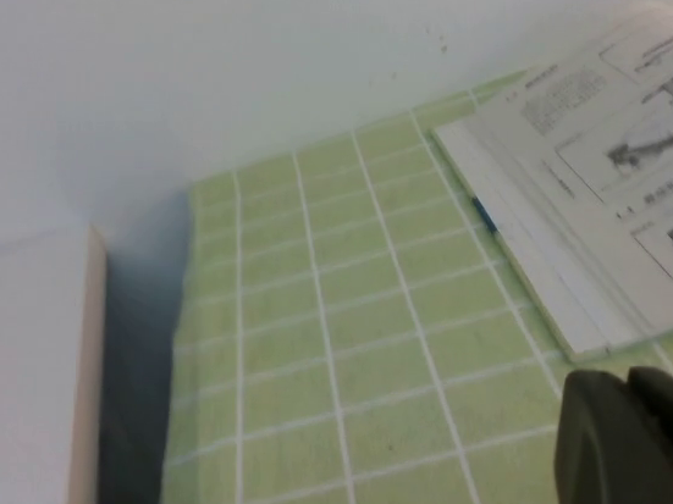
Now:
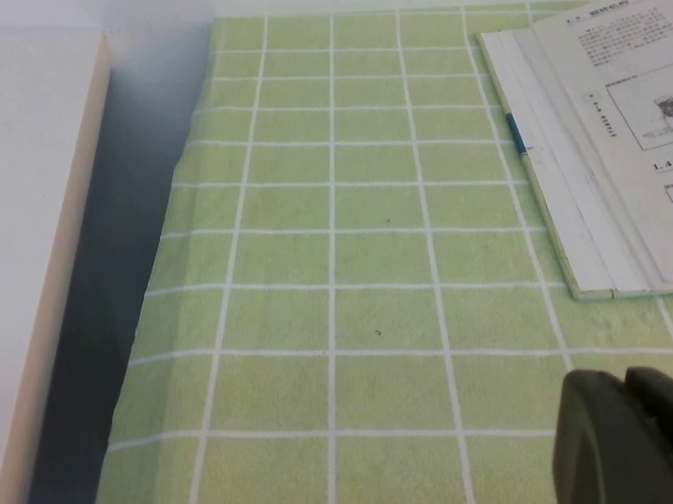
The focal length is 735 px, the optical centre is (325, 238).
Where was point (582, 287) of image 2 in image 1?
[576, 350]
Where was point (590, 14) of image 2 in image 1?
[526, 86]
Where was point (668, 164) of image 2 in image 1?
[630, 210]
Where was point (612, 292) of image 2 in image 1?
[606, 347]
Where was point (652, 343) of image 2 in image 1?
hidden
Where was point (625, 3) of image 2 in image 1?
[556, 68]
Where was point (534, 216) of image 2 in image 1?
[518, 291]
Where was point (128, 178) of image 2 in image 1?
[149, 348]
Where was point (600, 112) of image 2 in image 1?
[556, 177]
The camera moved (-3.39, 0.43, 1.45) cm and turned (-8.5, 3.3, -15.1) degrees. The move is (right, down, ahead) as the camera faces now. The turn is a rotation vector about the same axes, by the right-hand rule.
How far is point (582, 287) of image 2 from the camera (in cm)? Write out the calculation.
In image 1: (576, 350)
Lens distortion: small
Corrected for the turn = (576, 350) rotated by (8.5, -3.3, 15.1) degrees = (504, 294)
Shift in x = 504 - 582 = -78 px
Pixels from centre = 504 - 325 = 179 px
Depth = (focal length * move right - pixels from centre * move ahead) / shift = (735 * (-3.39) - 179 * 1.45) / (-78) = (-2491.65 - 259.55) / (-78) = -2751.2 / (-78) = 35.3 cm
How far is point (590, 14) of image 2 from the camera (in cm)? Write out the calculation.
In image 1: (526, 86)
Lens distortion: small
Corrected for the turn = (526, 86) rotated by (8.5, -3.3, 15.1) degrees = (536, 27)
Shift in x = 536 - 590 = -54 px
Pixels from centre = 536 - 325 = 211 px
Depth = (focal length * move right - pixels from centre * move ahead) / shift = (735 * (-3.39) - 211 * 1.45) / (-54) = (-2491.65 - 305.95) / (-54) = -2797.6 / (-54) = 51.8 cm
